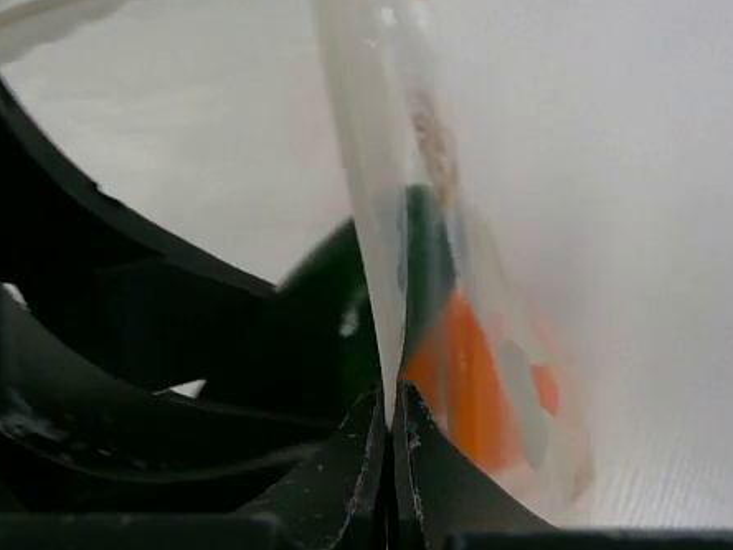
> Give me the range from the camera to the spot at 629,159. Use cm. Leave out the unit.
32.3
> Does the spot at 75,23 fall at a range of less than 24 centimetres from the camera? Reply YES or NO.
NO
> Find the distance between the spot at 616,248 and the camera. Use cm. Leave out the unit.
31.2
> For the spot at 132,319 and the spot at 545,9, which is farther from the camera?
spot at 545,9
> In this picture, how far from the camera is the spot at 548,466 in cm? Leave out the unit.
28.6
